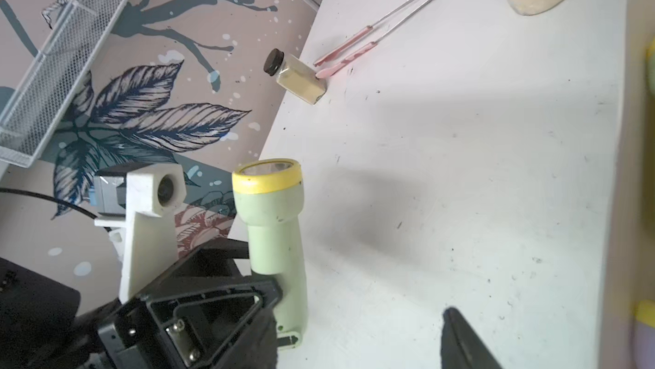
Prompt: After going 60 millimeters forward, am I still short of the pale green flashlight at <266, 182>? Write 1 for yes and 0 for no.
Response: 1

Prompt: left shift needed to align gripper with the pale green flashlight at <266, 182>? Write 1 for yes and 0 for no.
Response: 1

